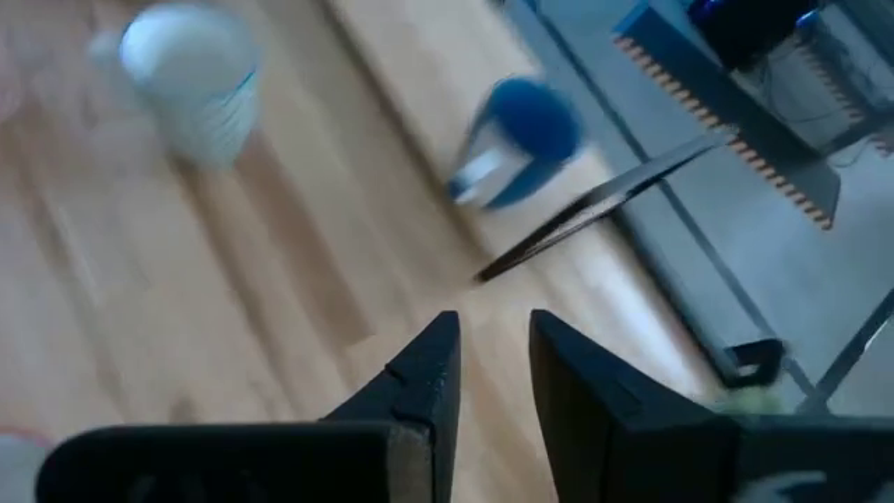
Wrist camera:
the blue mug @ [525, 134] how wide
The blue mug @ [525, 134] is roughly 7 cm across.

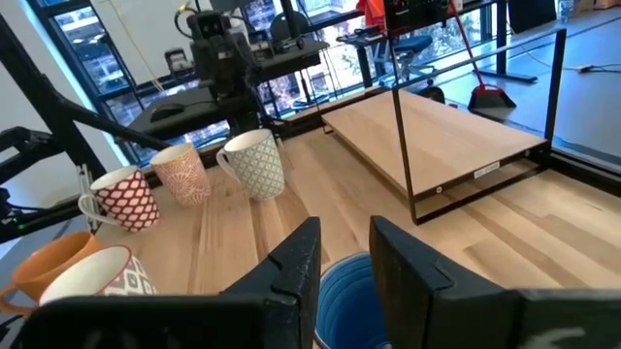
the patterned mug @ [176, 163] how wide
The patterned mug @ [176, 163] is roughly 8 cm across.

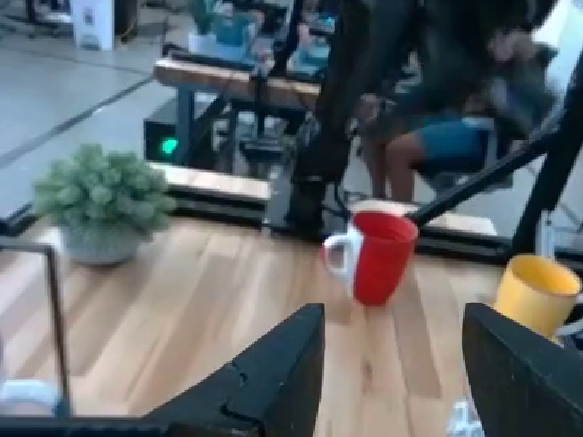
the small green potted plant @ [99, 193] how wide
The small green potted plant @ [99, 193] is roughly 12 cm across.

